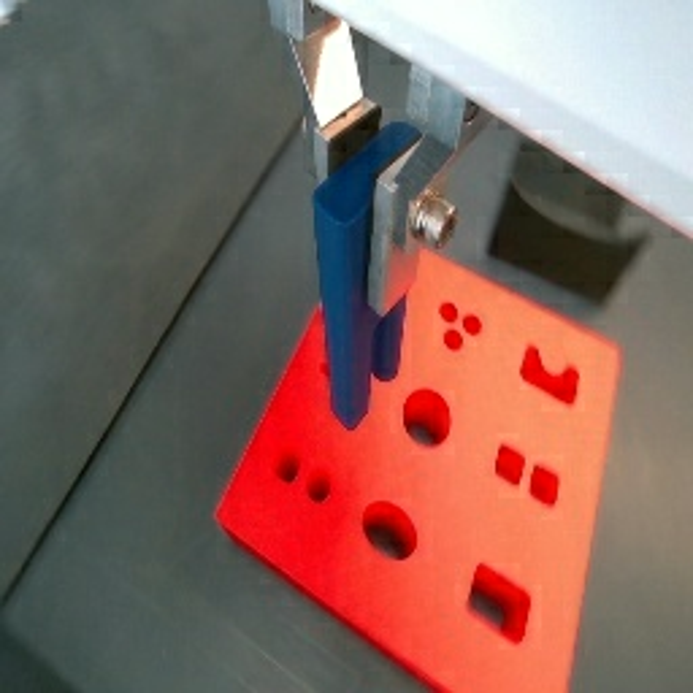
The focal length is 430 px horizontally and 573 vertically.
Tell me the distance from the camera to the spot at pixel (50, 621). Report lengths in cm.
30.7 centimetres
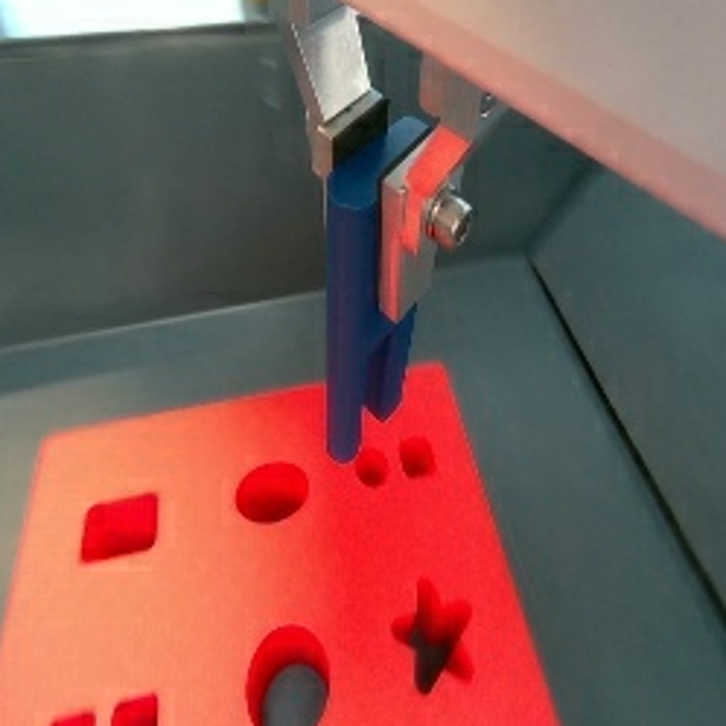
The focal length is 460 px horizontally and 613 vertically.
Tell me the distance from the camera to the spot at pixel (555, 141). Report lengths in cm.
35.9 centimetres
